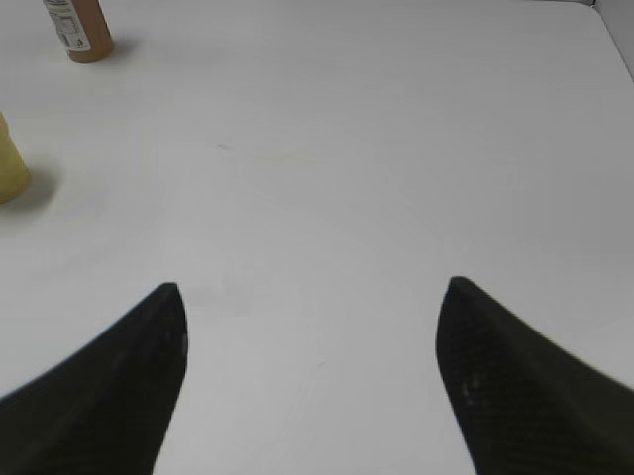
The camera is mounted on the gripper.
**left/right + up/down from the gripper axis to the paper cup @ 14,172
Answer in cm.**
left by 25, then down by 6

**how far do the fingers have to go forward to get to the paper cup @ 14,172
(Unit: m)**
0.30

